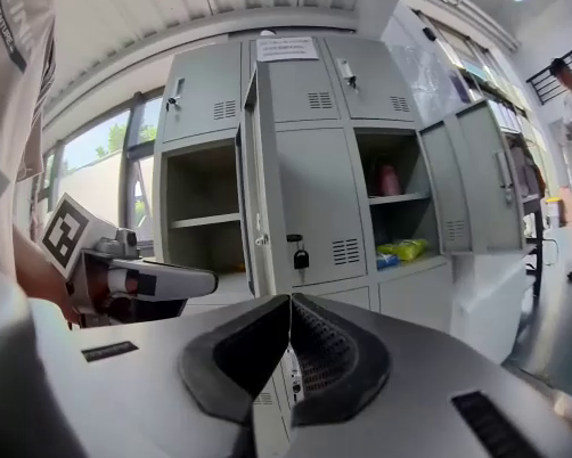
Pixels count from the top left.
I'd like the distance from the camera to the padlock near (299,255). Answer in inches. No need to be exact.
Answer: Roughly 17 inches.
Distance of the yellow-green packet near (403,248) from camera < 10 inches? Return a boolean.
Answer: False
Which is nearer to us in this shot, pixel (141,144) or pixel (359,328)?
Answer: Pixel (359,328).
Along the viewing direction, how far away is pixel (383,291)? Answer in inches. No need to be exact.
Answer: Roughly 17 inches.
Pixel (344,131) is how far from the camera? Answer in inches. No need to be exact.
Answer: Roughly 17 inches.
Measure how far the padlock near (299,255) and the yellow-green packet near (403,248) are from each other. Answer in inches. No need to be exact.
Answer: Roughly 14 inches.
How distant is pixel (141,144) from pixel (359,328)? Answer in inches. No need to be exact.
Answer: Roughly 73 inches.
